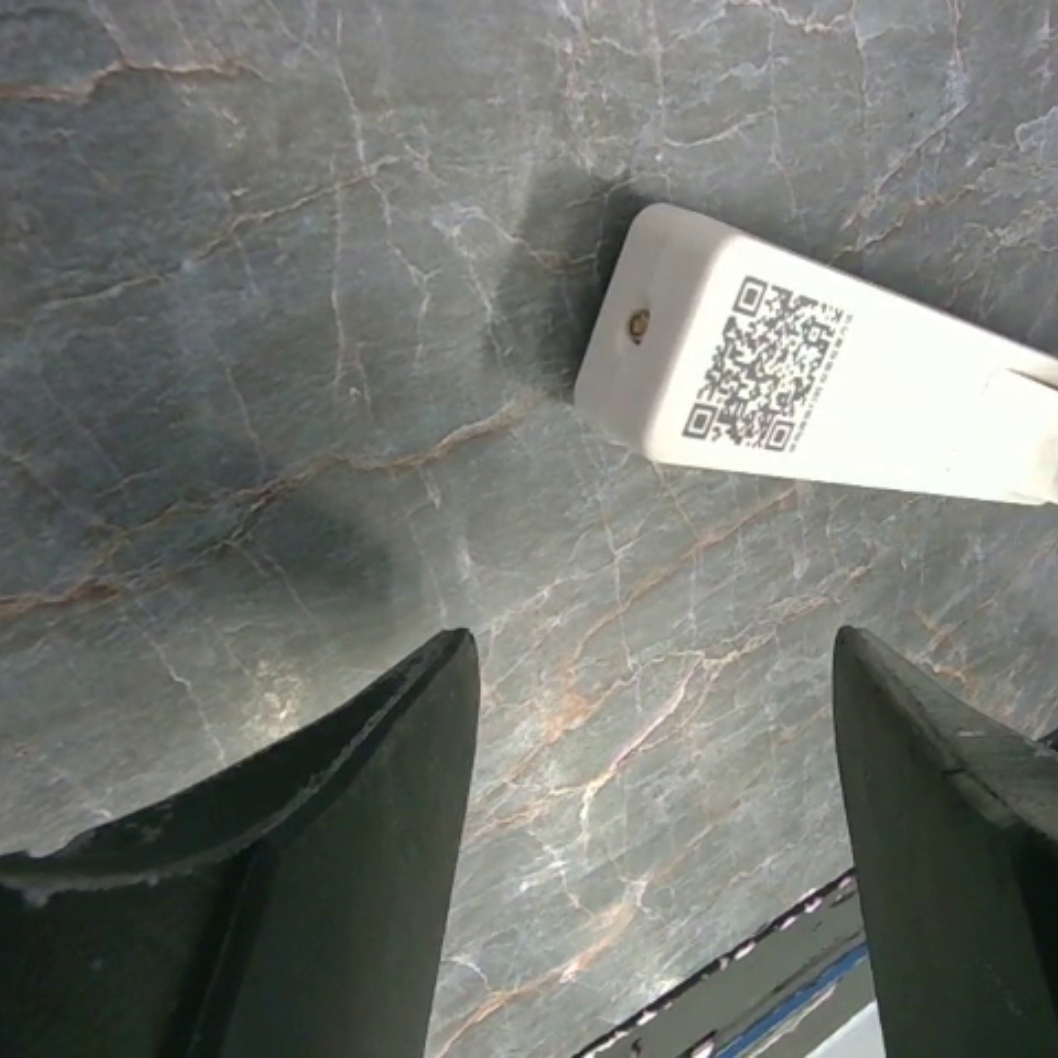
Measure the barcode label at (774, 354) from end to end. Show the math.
True span: about 2.5 cm
Edges: (740, 446), (797, 294)
Span in the image = sqrt((797 - 740)^2 + (446 - 294)^2) = 162 px
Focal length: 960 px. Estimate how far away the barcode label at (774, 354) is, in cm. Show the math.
Distance from the camera = focal length * true span / span in the image = 960 * 2.5 / 162 = 14.8 cm
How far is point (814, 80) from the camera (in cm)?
15.4
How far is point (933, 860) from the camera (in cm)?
9.4
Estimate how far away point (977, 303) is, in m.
0.216
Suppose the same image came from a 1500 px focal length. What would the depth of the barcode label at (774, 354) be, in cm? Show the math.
Distance from the camera = focal length * true span / span in the image = 1500 * 2.5 / 162 = 23.1 cm
